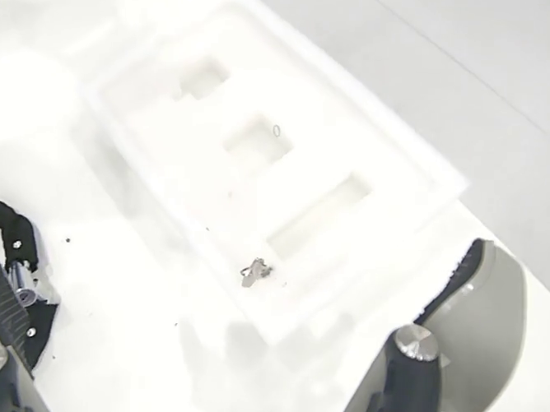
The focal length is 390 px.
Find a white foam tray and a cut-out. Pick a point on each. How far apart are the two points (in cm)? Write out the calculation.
White foam tray: at (272, 158), depth ~ 34.7 cm
Cut-out: at (294, 236), depth ~ 32.2 cm
Offset across the image ~ 7.0 cm
Depth offset = 34.7 - 32.2 = 2.5 cm
Total distance = sqrt(offset across the image**2 + depth offset**2) = sqrt(7.0**2 + 2.5**2) = 7.4 cm
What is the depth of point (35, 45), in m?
0.454
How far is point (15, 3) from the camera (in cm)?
48.0
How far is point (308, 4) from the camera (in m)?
1.219
